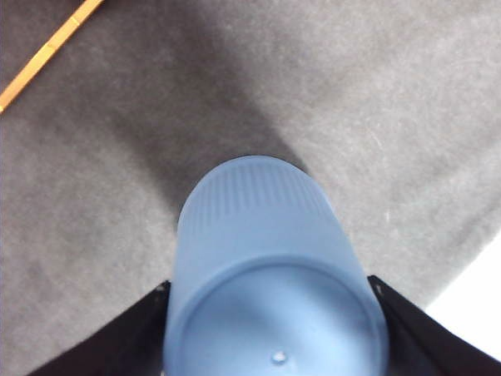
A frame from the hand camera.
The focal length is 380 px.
Would you say the light blue ribbed cup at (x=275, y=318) is less than 0.016 meters from the gripper's fingertips? No
